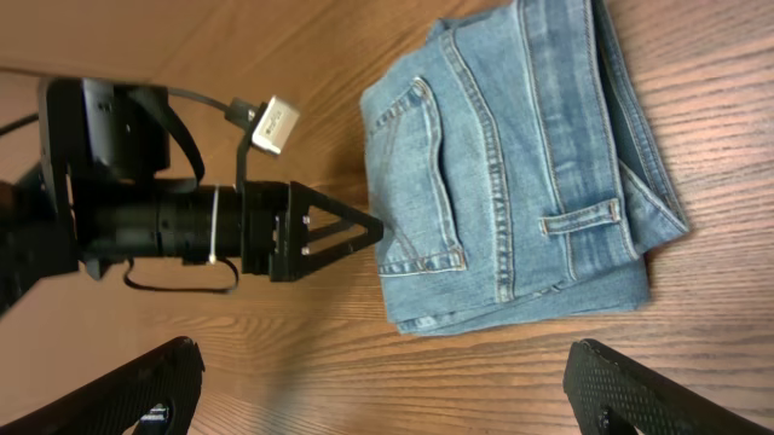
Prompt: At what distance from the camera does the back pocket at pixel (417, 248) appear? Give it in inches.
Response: Approximately 11.8 in.

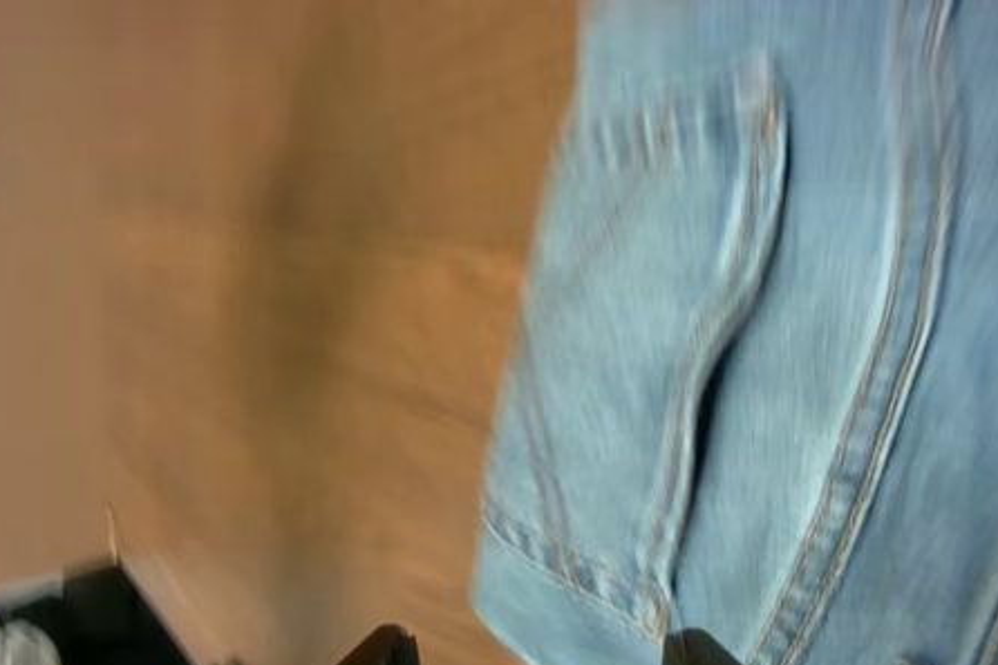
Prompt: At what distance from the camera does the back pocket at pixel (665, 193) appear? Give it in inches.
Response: Approximately 10.0 in.

